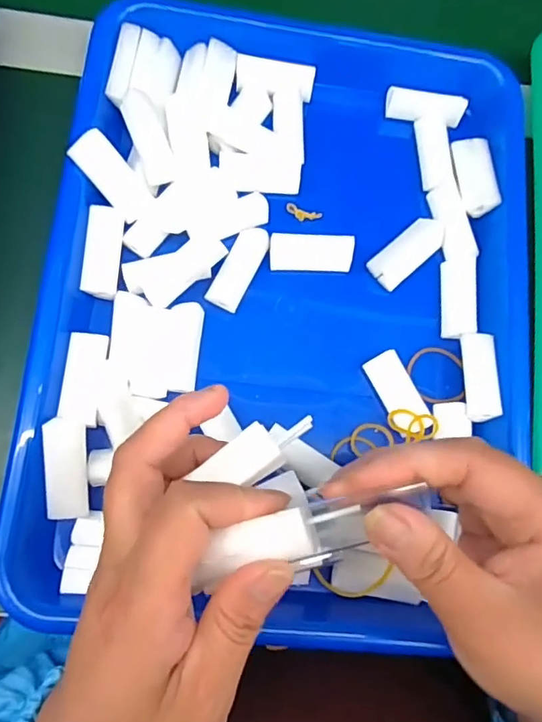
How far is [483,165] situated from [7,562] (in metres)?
0.321

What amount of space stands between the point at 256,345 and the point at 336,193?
0.104 m

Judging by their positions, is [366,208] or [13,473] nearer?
[13,473]

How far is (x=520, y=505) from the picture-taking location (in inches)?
6.54

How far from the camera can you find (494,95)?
0.314 m

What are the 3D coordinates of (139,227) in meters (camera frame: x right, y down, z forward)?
(-0.071, -0.072, 0.285)

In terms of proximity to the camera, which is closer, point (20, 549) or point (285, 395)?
point (20, 549)

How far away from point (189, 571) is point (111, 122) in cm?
24.0

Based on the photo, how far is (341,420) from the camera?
0.280 meters

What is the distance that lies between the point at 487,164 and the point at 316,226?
0.105m

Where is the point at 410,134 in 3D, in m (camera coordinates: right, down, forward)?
(0.085, -0.138, 0.323)

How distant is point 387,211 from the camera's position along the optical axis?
1.016 ft

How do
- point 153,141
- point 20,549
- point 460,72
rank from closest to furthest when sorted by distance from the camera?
1. point 20,549
2. point 153,141
3. point 460,72

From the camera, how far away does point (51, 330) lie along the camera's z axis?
0.252 meters

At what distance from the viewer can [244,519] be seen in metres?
0.176

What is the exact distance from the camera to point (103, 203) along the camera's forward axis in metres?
0.277

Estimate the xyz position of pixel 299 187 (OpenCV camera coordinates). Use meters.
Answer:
(0.016, -0.100, 0.304)

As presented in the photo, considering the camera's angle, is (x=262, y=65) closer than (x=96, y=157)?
No

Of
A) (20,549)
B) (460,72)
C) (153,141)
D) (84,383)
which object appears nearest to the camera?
(20,549)

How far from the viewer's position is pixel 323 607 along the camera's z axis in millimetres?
254

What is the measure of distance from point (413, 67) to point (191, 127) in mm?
141

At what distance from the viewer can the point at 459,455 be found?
0.173 meters

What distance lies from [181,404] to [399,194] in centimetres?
19.7
